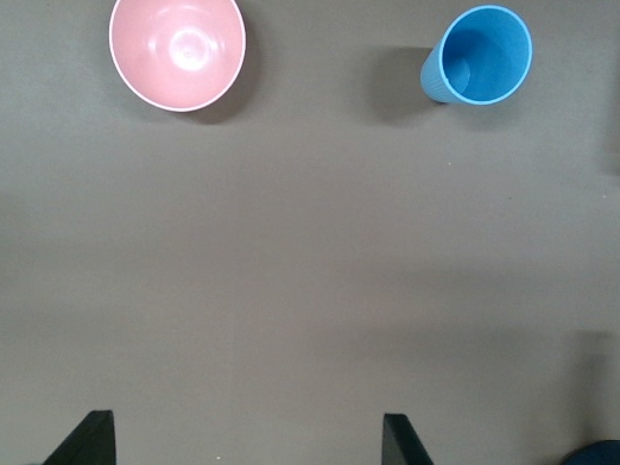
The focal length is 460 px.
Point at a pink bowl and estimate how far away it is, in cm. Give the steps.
Location: (176, 29)
Endpoints: (109, 40), (245, 40)
Size in pixels = 245 - 109 = 136 px
Real size ~ 13.7 cm
Depth = focal length * real size / size in pixels = 460 * 13.7 / 136 = 46.3 cm
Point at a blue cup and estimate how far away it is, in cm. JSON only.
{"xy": [479, 63], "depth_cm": 48.6}
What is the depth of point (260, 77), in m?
0.514
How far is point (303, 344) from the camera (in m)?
0.579
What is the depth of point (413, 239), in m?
0.550
